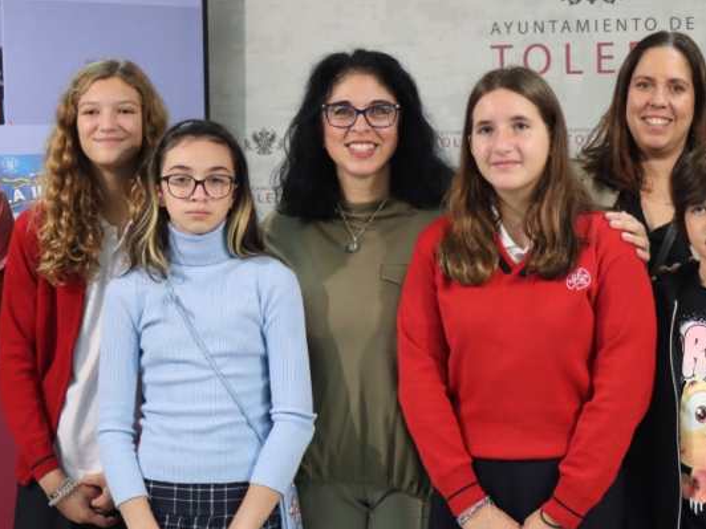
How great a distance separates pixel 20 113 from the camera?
4747 millimetres

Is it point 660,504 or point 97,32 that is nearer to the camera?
point 660,504

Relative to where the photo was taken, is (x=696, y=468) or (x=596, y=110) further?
(x=596, y=110)

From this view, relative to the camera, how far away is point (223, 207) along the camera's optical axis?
2.36 metres

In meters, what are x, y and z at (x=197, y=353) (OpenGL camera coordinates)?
(-0.27, -0.15, -2.31)

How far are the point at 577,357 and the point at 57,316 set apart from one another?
100cm

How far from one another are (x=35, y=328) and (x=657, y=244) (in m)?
1.17

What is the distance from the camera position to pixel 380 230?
2460mm

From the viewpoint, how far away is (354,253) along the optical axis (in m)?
2.46

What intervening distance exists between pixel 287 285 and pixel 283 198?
0.89ft

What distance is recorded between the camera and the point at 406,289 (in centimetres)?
229

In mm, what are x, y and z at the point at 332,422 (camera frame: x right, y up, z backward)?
(-37, -289, -2412)

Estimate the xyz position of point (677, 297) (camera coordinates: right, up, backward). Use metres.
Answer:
(0.55, -0.06, -2.19)

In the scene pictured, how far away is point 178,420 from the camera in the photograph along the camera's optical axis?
2309mm

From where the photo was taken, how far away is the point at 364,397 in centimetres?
240

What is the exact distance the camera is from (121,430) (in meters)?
2.33

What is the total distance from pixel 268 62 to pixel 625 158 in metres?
2.69

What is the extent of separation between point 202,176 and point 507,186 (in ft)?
1.75

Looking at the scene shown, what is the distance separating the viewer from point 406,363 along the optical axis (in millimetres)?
2250

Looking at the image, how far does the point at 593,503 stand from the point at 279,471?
0.54m

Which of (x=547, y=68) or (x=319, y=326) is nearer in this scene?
(x=319, y=326)
